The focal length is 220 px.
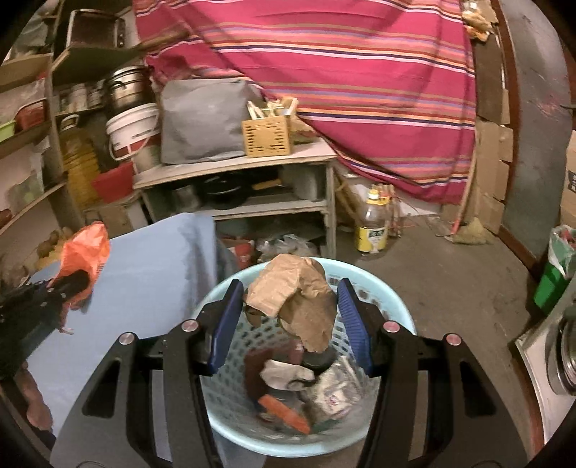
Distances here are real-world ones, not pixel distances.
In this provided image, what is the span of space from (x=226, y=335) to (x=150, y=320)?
9.82 inches

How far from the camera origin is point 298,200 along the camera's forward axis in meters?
0.840

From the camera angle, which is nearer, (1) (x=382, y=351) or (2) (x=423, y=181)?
(1) (x=382, y=351)

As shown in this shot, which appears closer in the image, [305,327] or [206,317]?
[206,317]

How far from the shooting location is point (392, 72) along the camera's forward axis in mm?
774

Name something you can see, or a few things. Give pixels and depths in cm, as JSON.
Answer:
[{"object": "basket", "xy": [373, 396], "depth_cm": 21.2}]

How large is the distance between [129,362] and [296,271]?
0.091 m

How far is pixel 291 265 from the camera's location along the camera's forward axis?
12.3 cm

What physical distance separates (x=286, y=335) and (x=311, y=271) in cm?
30.2

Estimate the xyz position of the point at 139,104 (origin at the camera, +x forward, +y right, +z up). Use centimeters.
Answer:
(75.0, -69.5, 58.5)

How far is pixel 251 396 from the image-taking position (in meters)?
0.291

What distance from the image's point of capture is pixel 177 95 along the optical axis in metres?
0.686

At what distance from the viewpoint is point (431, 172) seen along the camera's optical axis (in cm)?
103.1

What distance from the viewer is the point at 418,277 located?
884 millimetres

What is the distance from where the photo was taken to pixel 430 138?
3.042ft

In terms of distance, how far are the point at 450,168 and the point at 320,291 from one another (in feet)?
4.427

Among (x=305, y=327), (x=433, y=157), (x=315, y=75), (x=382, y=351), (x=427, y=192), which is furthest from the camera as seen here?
(x=427, y=192)

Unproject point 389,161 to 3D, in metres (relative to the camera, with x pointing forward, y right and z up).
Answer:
(1.009, 0.515, 0.345)
